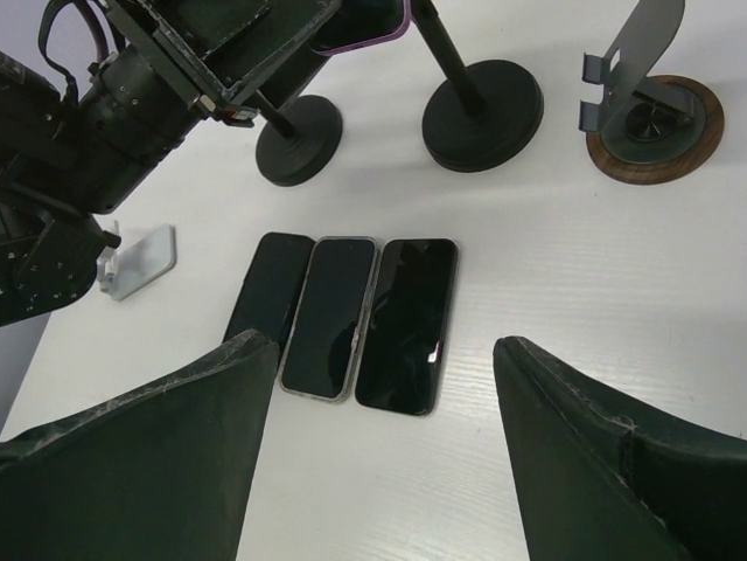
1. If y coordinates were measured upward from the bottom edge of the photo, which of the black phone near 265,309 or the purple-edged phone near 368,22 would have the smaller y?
the black phone
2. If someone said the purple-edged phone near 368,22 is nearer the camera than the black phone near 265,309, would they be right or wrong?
right
